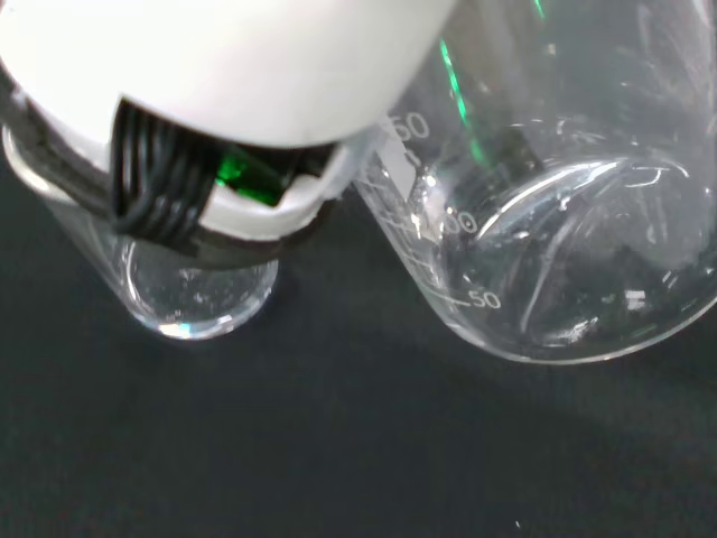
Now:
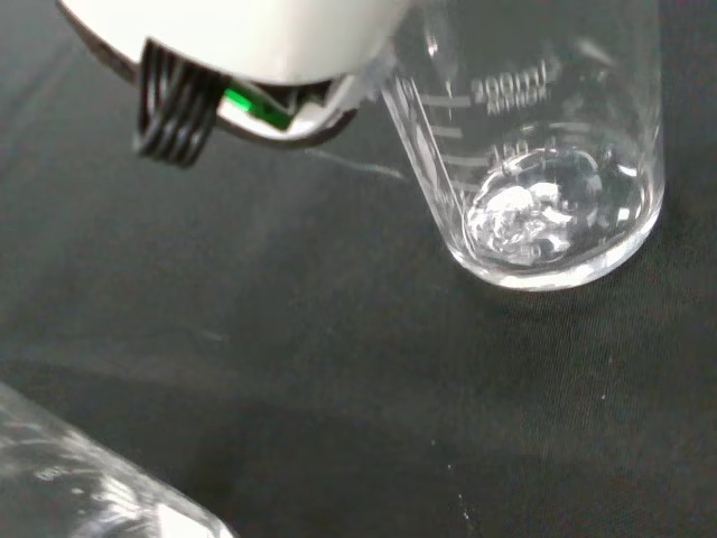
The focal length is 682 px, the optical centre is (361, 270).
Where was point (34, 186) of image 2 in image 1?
out of view
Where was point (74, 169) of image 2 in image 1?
out of view
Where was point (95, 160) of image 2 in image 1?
out of view
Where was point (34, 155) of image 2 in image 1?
out of view
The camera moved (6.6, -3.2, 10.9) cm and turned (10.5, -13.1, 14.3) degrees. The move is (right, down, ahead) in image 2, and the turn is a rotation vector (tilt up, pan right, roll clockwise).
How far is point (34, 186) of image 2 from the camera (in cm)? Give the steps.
In image 1: out of view, so can't triangulate
Depth ≈ 34.1 cm
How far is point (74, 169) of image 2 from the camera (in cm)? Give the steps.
In image 1: out of view, so can't triangulate
Depth ≈ 33.6 cm
